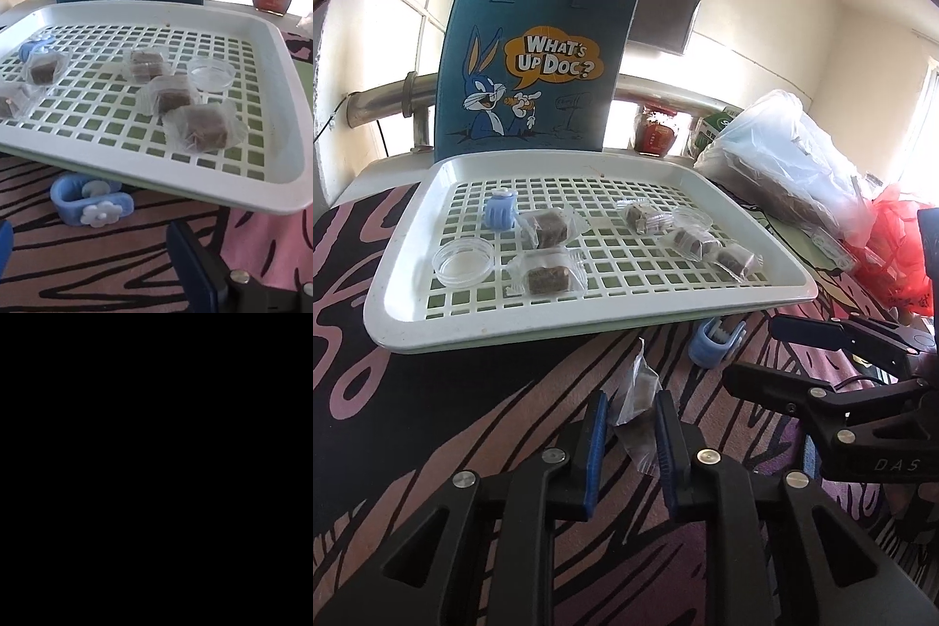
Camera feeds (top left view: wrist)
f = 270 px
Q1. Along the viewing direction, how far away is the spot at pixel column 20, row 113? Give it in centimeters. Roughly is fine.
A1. about 18 cm

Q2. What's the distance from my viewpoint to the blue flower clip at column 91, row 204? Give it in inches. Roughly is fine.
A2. about 5 in

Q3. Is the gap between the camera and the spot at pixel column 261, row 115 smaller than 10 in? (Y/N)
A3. Y

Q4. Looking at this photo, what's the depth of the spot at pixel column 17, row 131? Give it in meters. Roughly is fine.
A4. about 0.14 m

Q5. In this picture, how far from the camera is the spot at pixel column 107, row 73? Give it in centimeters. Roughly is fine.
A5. about 23 cm

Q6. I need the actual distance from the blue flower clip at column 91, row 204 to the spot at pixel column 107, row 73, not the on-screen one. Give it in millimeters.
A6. about 137 mm

